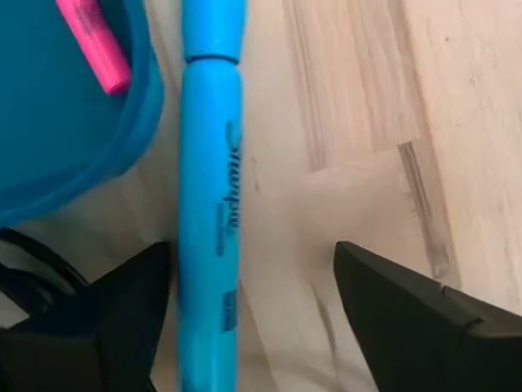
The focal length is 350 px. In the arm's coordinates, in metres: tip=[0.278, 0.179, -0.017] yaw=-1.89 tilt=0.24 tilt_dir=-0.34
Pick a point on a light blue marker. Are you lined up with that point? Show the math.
Light blue marker: at (211, 219)
Where the gripper would land: (256, 260)
Gap right in the image ≈ -0.013 m
Gap up in the image ≈ 0.017 m
Image right, in the arm's axes = (cos(yaw), sin(yaw)) = (cos(-1.89), sin(-1.89)) = (-0.314, -0.949)
Image up, in the arm's axes = (-sin(yaw), cos(yaw)) = (0.949, -0.314)
Move = gap right × image right + gap up × image up = -0.013 × (-0.314, -0.949) + 0.017 × (0.949, -0.314) = (0.020, 0.007) m
New position = tip + move = (0.278, 0.179) + (0.020, 0.007) = (0.298, 0.186) m
Distance to move = √(0.020² + 0.007²) = 0.021 m
Lined up (within 0.02 m)? 0.021 ≥ 0.02, so no
